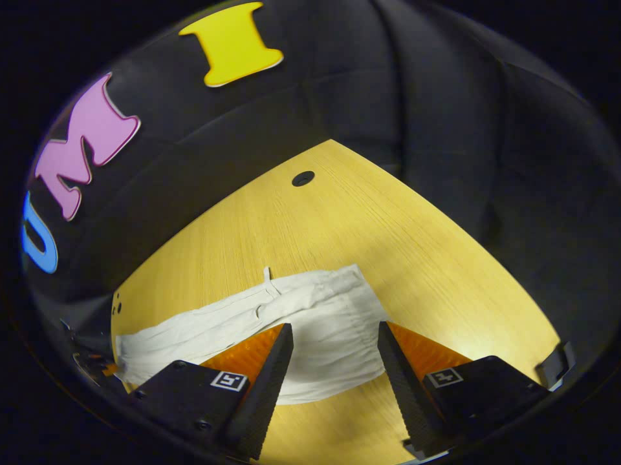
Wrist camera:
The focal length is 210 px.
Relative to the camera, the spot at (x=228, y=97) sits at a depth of 30.6 centimetres.
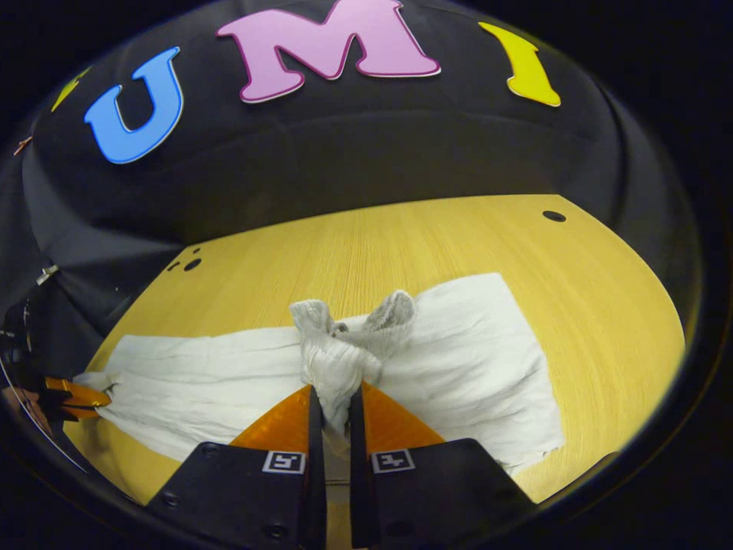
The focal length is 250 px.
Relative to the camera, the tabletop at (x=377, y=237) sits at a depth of 44.8 centimetres.
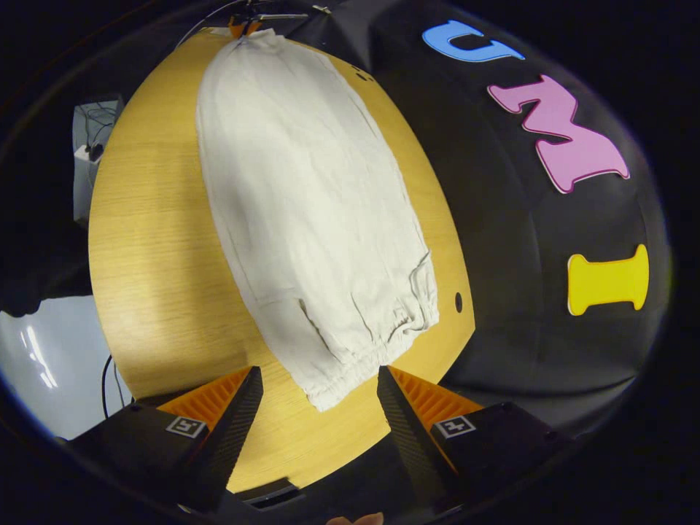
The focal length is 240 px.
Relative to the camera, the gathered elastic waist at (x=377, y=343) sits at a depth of 27.4 centimetres.
